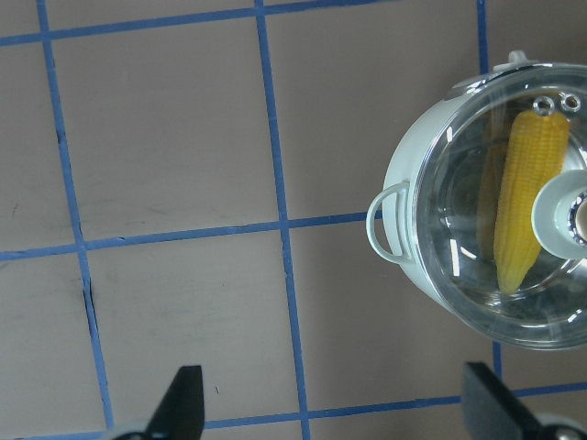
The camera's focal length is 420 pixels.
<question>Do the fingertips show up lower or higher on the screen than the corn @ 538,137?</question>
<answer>lower</answer>
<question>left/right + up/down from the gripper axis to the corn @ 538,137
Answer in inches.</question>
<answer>8.3 inches right, then 4.3 inches up</answer>
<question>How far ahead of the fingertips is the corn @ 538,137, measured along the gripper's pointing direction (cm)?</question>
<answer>24.0 centimetres</answer>
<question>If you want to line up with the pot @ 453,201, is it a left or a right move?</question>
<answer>right</answer>
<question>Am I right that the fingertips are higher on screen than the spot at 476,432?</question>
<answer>yes</answer>
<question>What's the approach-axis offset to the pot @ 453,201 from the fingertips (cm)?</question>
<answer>29.1 centimetres</answer>
